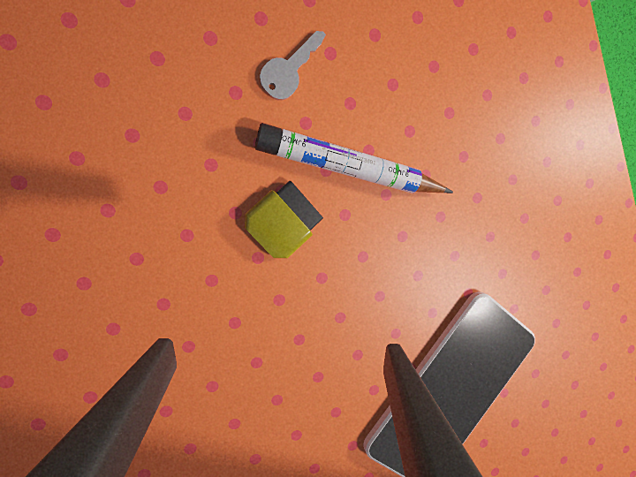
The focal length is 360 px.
Vertically, in the tool's frame, how far is it from the tool tip's line to the key at (288, 69)? Offset is 8.1 cm up.
Up or down from the gripper's aim in the wrist cam: how far to the phone at (462, 372)? Roughly 12.3 cm down.
Gripper-to-marker at (344, 161) alignment offset, please. Needs 2.7 cm right and 3.1 cm up to point at the marker at (344, 161).
How much reach is still needed along the approach axis to get level with the marker at (344, 161)? 12.9 cm ahead.
Does the direction the gripper faces take it within 3.1 cm of the spot at (248, 161)? No.
Determine if the phone at (462, 372) is positioned left of the end effector. No.
Where's the spot at (521, 171) relative to the claw, left or right? Right, judging by the image.
Figure out if the end effector must move up or down in its own image frame to point at the spot at (153, 473). Down, in its own frame.
